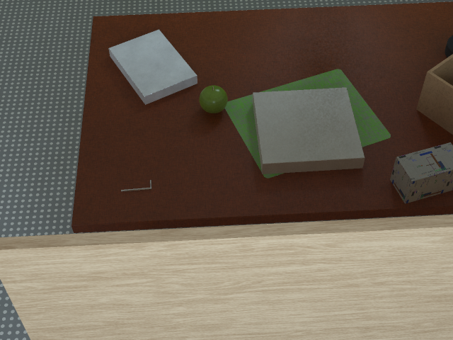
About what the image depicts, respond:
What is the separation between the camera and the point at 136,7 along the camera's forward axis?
9.709ft

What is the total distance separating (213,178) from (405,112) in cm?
49.4

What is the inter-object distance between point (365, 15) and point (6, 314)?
4.377 ft

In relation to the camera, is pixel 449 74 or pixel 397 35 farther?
pixel 397 35

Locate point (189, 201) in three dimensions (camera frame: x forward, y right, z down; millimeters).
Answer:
(1490, -79, 67)

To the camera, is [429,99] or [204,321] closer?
[204,321]

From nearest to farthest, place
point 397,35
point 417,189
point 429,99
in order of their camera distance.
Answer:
point 417,189
point 429,99
point 397,35

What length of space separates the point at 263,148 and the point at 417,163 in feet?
1.076

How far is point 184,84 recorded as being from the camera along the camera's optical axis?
169.8 centimetres

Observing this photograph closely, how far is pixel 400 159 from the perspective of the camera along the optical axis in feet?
4.789

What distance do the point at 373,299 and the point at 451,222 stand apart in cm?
20.5

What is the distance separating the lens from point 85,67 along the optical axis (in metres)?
2.722

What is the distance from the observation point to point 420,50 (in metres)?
1.792

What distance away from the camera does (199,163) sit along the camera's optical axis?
155.7 centimetres

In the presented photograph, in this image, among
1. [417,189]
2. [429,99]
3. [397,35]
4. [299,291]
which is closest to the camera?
[299,291]

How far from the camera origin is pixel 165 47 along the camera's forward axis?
176.5 centimetres

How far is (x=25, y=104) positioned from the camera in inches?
102.20

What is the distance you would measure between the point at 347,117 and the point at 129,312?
75.1 cm

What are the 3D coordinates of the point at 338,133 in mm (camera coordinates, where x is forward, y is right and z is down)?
(1561, 251, -82)

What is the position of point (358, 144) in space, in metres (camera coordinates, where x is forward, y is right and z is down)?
(1.541, 0.292, -0.057)

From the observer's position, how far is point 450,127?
1.599 meters

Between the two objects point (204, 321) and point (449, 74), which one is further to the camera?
point (449, 74)

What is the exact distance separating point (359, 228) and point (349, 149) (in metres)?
0.611
